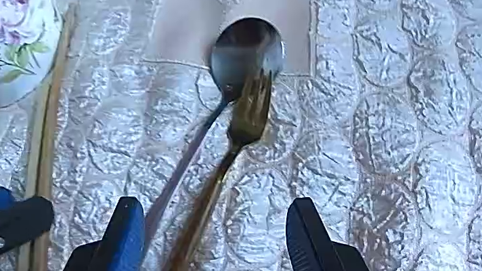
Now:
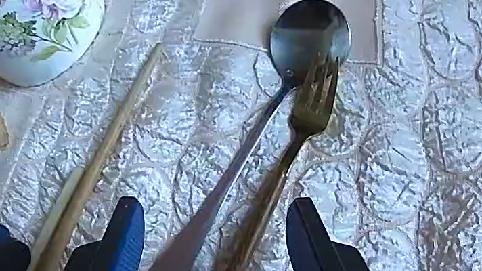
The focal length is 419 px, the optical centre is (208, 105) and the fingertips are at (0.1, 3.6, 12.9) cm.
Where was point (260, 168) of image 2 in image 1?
[200, 176]
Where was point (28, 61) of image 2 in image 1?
out of view
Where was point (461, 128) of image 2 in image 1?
[390, 132]
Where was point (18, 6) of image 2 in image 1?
out of view
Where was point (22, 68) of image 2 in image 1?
out of view
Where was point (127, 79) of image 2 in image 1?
[82, 98]
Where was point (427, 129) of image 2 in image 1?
[357, 134]
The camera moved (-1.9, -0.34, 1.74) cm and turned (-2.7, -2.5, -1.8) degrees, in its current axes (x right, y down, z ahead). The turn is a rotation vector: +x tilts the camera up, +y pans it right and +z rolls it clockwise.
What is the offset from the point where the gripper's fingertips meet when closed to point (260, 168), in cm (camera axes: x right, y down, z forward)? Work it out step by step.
In image 1: (200, 176)
Lens distortion: small
Without the rotation = (200, 176) rotated by (2.7, 2.5, 1.8) degrees = (216, 156)
Disparity in x = 216 - 260 = -44 px
Pixels from centre = 216 - 208 = 8 px
Depth = (focal length * move right - pixels from centre * move ahead) / disparity = (419 * (-1.9) - 8 * 1.74) / (-44) = (-796.1 - 13.92) / (-44) = -810.02 / (-44) = 18.4 cm
Right of the camera = (x - centre x) * depth / focal length = (260 - 208) * 18.4 / 419 = 2.3 cm
Down from the camera = (y - centre y) * depth / focal length = (168 - 105) * 18.4 / 419 = 2.8 cm
Offset = (right, down, depth) - fingertips = (2.3, 2.8, 18.4) - (0.1, 3.6, 12.9) = (2.2, -0.8, 5.5) cm
Between the fingers? no
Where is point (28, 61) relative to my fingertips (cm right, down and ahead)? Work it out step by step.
In image 1: out of view, so can't triangulate
Estimated depth: about 23.2 cm
Right of the camera: about -10.7 cm
Down from the camera: about -2.6 cm
Offset = (right, down, depth) - fingertips = (-10.7, -2.6, 23.2) - (0.1, 3.6, 12.9) = (-10.8, -6.2, 10.3) cm
Between the fingers? no
